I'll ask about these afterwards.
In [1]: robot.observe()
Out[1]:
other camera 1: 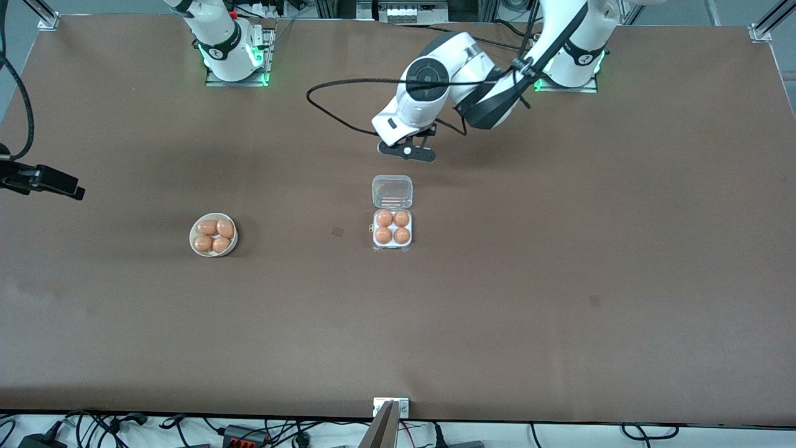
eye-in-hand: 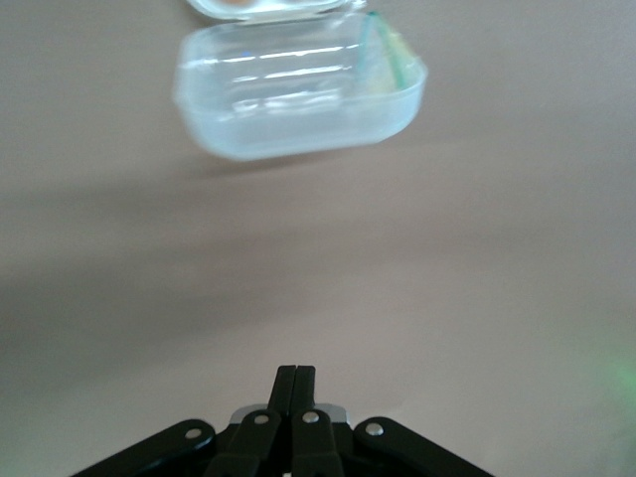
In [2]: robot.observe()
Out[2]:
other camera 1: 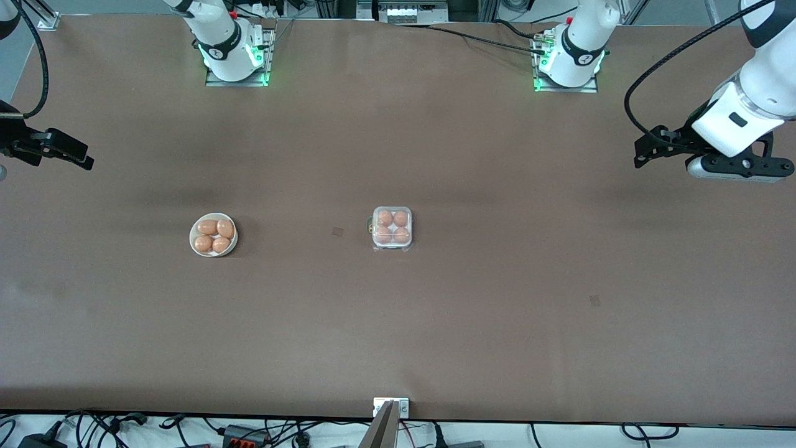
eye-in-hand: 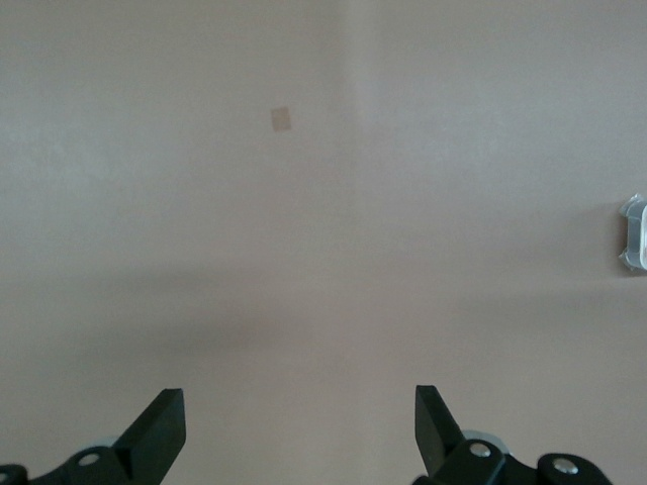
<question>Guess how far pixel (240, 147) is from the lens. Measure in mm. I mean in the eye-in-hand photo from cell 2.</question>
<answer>Around 514 mm</answer>
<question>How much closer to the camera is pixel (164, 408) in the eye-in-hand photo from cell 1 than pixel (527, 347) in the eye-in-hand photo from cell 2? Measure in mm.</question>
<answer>222 mm</answer>
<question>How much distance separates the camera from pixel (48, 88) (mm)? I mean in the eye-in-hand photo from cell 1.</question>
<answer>Around 236 mm</answer>
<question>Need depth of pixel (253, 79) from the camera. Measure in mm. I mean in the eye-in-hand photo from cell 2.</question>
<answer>Around 503 mm</answer>
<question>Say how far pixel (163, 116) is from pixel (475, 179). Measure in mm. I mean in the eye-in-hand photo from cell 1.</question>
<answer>Around 237 mm</answer>
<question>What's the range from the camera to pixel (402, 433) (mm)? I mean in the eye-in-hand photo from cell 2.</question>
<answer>Around 573 mm</answer>
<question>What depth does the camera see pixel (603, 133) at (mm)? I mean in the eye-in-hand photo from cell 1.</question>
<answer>Around 311 mm</answer>
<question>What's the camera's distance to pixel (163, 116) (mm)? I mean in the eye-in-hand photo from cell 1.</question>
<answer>Around 252 mm</answer>
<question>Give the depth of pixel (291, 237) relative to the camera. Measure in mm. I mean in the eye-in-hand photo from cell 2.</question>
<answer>Around 531 mm</answer>
